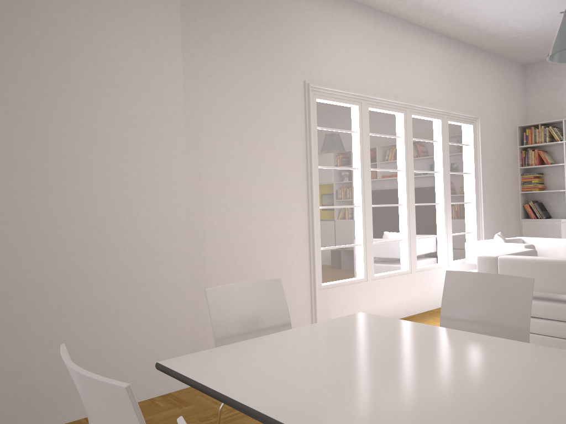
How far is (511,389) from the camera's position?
4.96 feet

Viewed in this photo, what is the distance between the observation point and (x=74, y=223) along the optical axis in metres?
3.13

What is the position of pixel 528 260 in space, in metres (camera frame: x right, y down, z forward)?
(1.93, 0.46, 3.85)

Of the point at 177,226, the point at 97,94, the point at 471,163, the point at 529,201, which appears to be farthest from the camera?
the point at 529,201

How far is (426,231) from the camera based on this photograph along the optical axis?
6.07 m

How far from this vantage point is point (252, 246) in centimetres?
427

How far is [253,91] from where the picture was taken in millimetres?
4325

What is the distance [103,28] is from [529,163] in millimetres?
6643

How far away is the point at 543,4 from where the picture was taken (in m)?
5.49

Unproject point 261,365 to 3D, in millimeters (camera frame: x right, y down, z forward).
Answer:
(-79, 607, 1819)

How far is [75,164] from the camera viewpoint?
10.3ft

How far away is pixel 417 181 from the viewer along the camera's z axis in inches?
235

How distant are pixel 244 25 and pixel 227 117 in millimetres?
854

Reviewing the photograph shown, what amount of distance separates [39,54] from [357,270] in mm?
3570

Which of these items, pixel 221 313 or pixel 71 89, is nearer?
pixel 221 313

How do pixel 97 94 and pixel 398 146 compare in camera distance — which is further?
pixel 398 146

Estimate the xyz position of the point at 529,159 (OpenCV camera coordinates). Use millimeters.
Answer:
(3822, -659, 7589)

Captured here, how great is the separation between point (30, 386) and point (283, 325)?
63.9 inches

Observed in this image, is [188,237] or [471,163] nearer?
[188,237]

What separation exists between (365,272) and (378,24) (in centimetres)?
277

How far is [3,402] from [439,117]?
5.46 metres

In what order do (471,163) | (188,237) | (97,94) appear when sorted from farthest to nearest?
(471,163), (188,237), (97,94)

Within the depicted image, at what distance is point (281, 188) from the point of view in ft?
14.7
